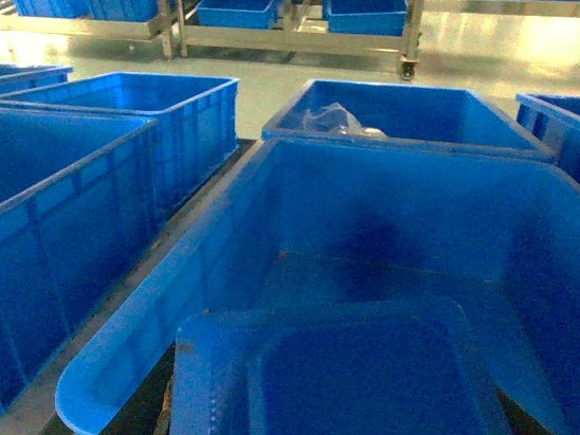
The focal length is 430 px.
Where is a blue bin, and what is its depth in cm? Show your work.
Location: (345, 393)
Endpoints: (174, 391), (493, 391)
Size in the image = 493 − 174 = 319 px
Physical size ≈ 4.9 cm
Distance from the camera = focal length × physical size ÷ size in the image = 430 × 4.9 ÷ 319 = 6.6 cm
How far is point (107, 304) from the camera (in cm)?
48.3
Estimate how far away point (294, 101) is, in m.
0.721
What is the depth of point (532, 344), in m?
0.436
